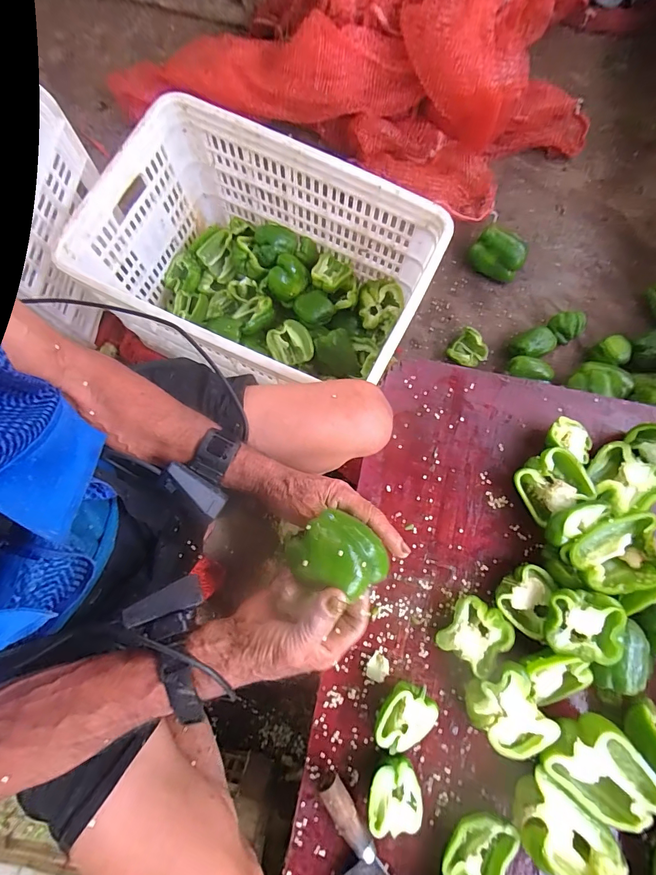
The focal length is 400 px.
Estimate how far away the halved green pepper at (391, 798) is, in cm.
46.6
